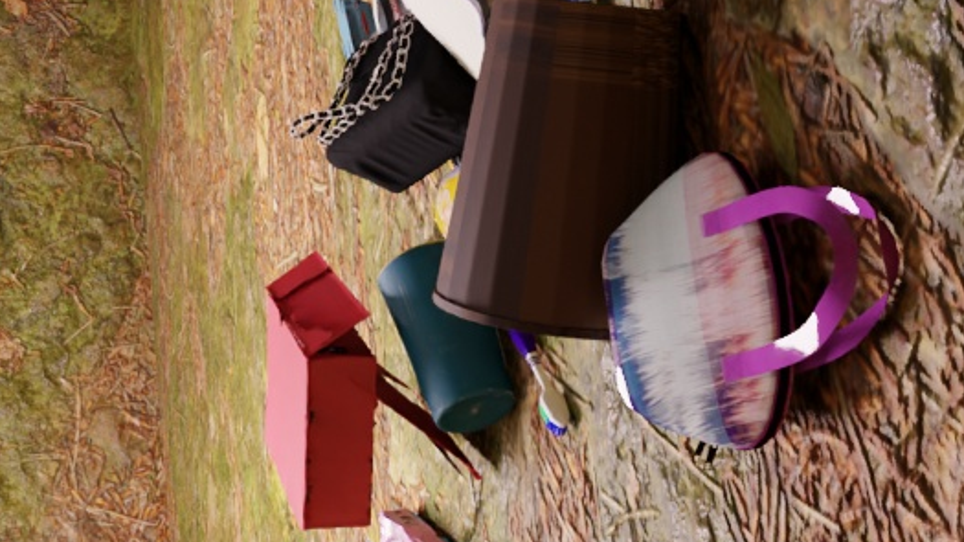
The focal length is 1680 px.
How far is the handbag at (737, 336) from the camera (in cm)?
76.9
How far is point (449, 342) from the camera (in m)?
1.16
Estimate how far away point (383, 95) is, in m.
1.12
